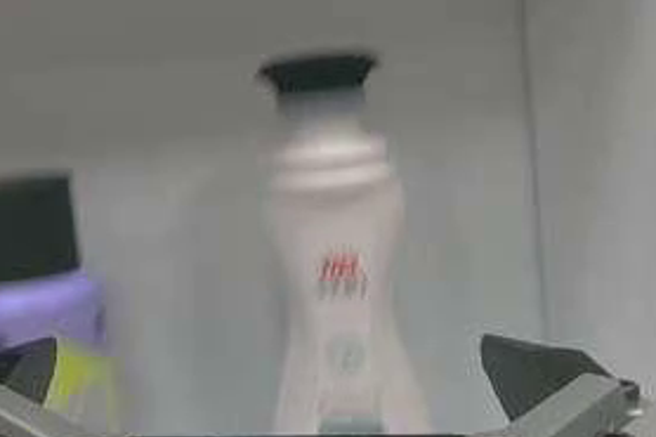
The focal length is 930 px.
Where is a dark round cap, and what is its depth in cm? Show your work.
Position in the image: (12, 223)
Opposite edges: (8, 177), (21, 280)
Apparent size = √((21 - 8)² + (280 - 177)²) = 104 px
Real size ≈ 2.8 cm
Depth = focal length · real size / apparent size = 930 · 2.8 / 104 = 25.0 cm
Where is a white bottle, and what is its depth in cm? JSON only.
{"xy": [338, 194], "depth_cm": 26.8}
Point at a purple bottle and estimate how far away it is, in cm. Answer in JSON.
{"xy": [22, 284], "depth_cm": 24.9}
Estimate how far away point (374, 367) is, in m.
0.27
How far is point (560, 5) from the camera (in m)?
0.31
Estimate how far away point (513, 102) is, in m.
0.34
